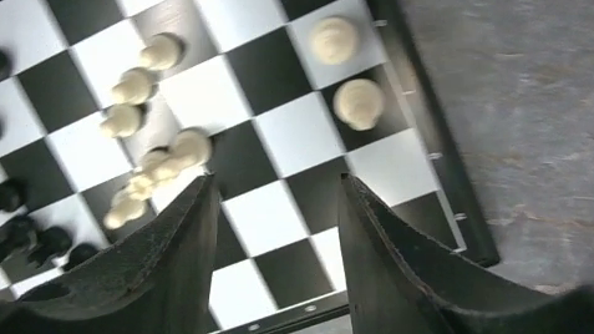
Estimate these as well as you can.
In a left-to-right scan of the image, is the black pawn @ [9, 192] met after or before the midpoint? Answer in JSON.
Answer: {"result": "before"}
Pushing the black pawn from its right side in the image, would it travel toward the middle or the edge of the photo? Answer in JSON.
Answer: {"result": "the edge"}
